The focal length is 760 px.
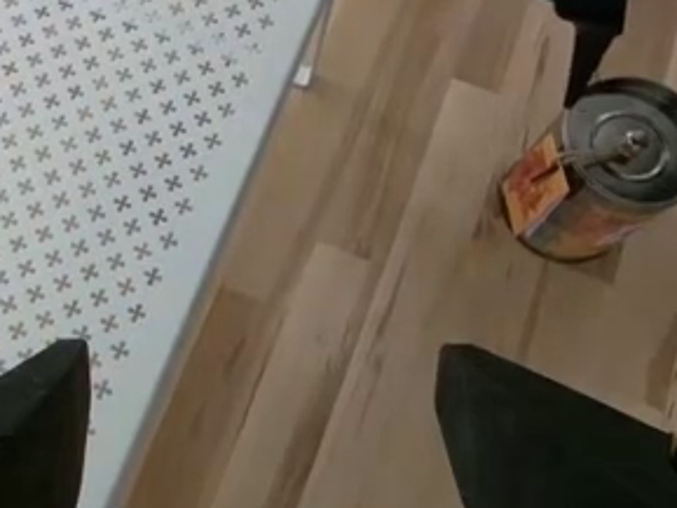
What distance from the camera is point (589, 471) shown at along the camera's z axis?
0.08m

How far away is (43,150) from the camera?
30.4 centimetres

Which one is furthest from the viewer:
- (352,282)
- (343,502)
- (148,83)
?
(352,282)

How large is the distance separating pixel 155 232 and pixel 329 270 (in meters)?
0.19

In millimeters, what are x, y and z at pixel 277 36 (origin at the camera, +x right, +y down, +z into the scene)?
(-28, -97, 340)

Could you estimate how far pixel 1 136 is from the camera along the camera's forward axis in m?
0.30

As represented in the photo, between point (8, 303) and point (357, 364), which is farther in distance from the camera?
point (357, 364)

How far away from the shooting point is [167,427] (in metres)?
0.42

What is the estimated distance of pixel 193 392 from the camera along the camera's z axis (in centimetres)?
43.4

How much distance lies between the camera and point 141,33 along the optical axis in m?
0.33

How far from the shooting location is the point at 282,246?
472 millimetres

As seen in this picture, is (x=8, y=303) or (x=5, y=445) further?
(x=8, y=303)

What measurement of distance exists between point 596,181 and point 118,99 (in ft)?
0.82

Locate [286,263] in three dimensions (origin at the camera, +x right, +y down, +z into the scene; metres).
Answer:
(-0.033, 0.006, 0.469)

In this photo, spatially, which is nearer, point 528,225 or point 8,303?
point 8,303

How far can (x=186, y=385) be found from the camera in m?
0.43

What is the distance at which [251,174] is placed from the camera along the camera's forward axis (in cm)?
31.9

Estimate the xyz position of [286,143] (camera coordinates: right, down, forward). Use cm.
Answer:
(-3.5, -7.1, 49.7)

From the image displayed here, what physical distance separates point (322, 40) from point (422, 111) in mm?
83

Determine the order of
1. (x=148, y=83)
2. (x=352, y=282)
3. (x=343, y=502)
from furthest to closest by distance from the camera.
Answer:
(x=352, y=282)
(x=343, y=502)
(x=148, y=83)

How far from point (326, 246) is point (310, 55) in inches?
5.37

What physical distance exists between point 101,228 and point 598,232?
0.29 meters

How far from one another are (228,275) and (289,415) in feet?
0.30
